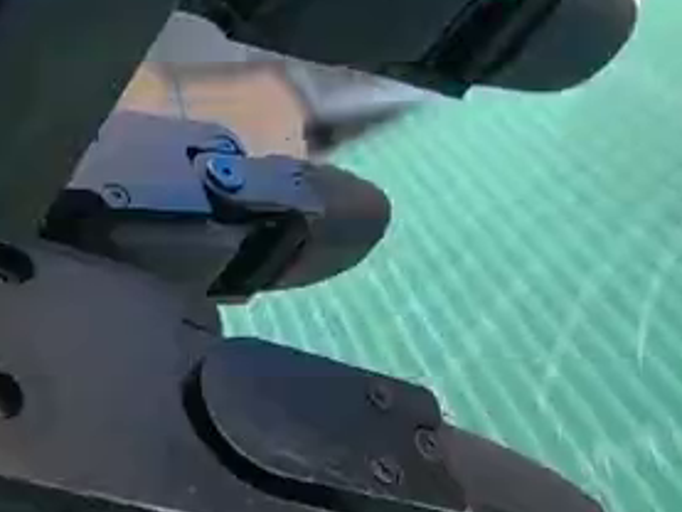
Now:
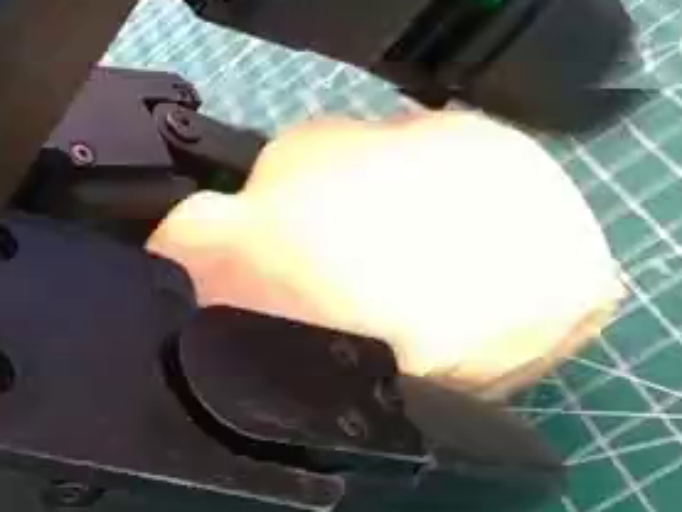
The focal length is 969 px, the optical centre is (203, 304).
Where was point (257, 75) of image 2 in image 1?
hidden
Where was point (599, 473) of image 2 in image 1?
out of view
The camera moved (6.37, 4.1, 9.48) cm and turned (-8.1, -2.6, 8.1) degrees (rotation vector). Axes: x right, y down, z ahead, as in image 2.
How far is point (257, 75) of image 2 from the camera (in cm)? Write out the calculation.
Same point in image 1: hidden, so can't triangulate
Depth: about 27.7 cm
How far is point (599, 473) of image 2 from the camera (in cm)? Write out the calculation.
Same point in image 1: out of view, so can't triangulate
Depth: about 14.9 cm
